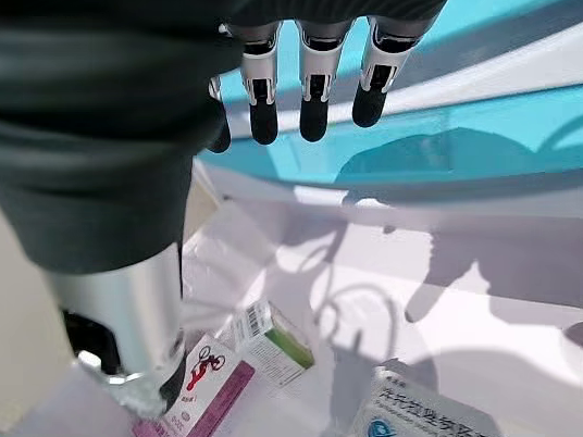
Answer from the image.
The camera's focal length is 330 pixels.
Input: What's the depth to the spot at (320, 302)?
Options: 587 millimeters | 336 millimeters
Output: 336 millimeters
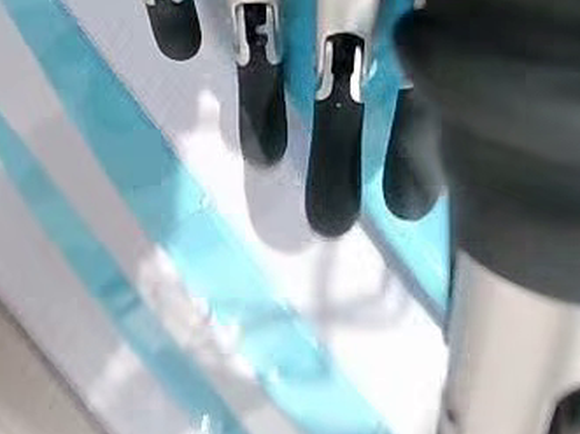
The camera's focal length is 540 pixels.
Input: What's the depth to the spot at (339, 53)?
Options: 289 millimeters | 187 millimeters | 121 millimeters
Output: 121 millimeters
